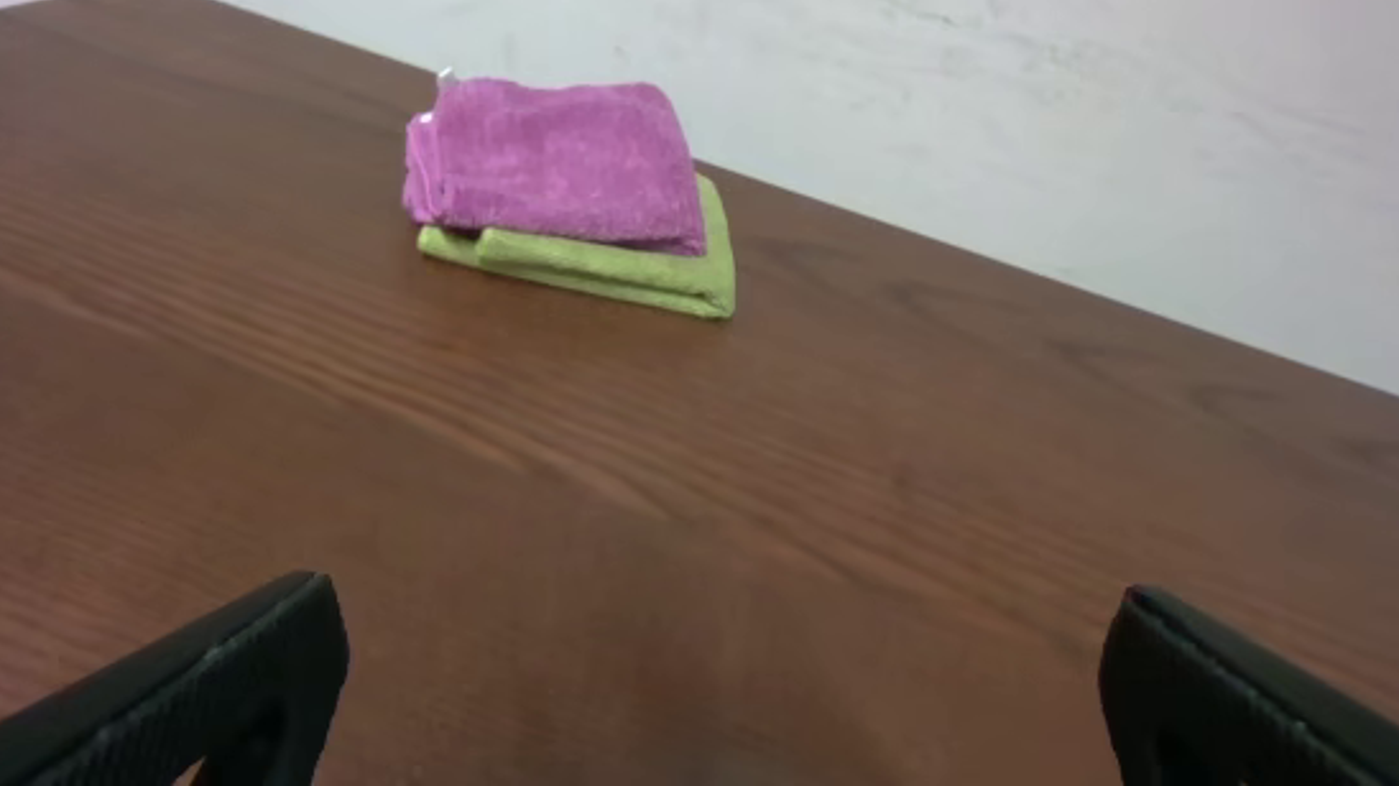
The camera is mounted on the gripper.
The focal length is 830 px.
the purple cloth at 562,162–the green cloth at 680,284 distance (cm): 9
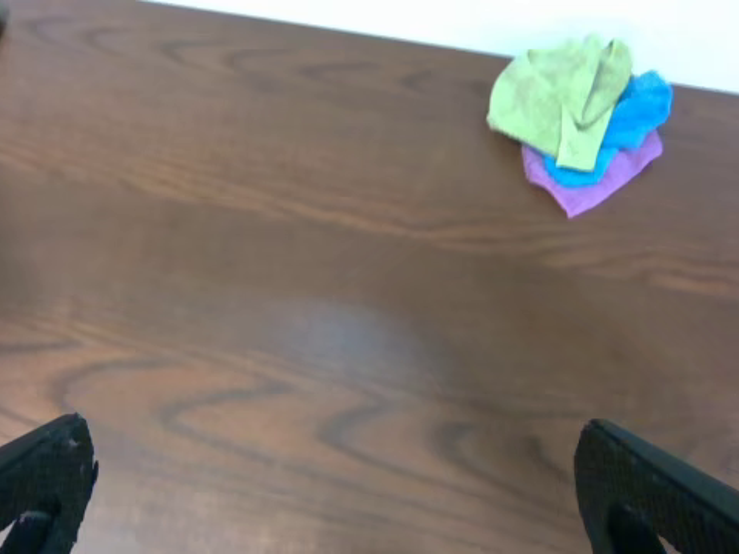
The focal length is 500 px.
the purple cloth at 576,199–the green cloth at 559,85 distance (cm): 13
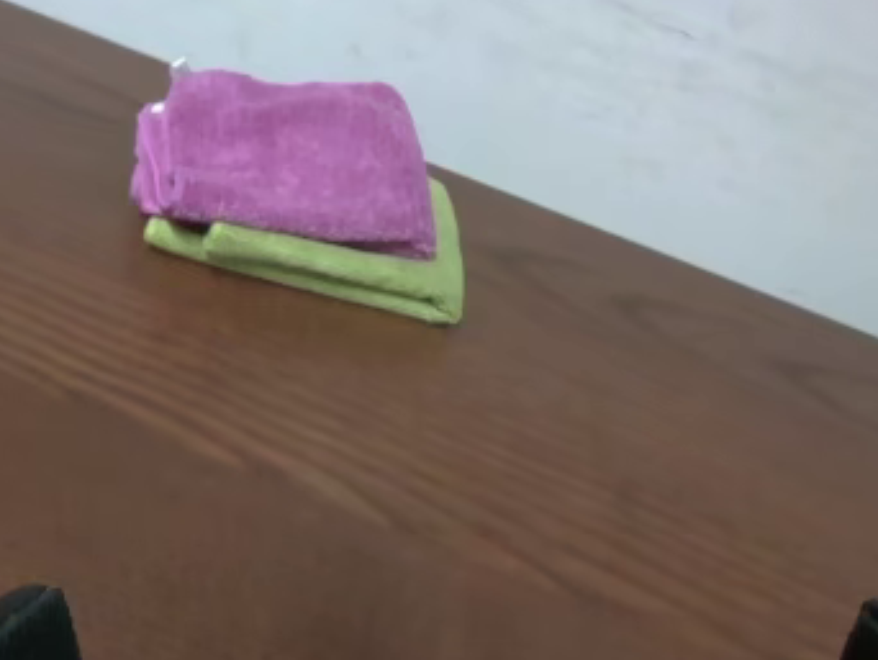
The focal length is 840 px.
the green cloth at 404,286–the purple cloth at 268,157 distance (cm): 10
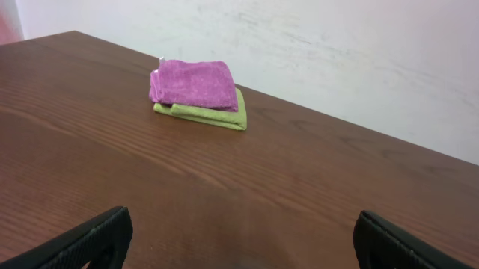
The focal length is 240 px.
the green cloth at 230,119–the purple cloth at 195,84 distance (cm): 9
